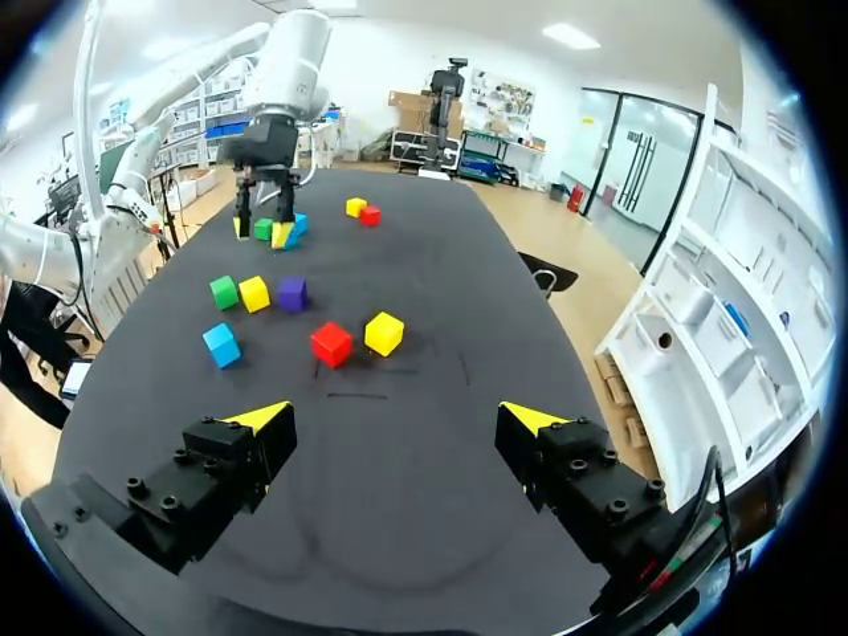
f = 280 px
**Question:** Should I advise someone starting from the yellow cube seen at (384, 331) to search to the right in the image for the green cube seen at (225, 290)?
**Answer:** no

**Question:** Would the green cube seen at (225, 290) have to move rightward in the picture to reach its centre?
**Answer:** yes

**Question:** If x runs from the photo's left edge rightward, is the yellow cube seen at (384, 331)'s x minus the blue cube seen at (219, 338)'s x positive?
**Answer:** yes

